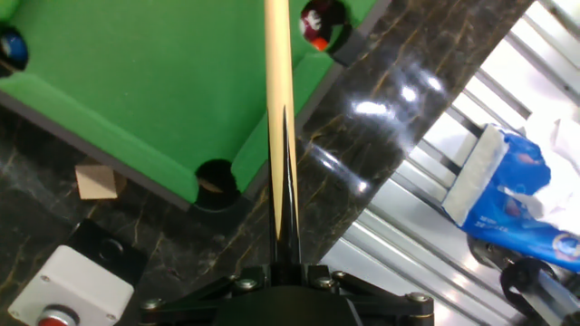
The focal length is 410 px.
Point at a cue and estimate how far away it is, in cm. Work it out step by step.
Location: (285, 238)
Edges: (268, 132), (293, 131)
Apparent size = √((293 − 268)² + (132 − 131)²) = 25 px
Real size ≈ 1.0 cm
Depth = focal length × real size ÷ apparent size = 410 × 1.0 ÷ 25 = 16.4 cm
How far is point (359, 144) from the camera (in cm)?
37.9
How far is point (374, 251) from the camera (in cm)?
41.9
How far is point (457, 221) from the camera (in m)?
0.378
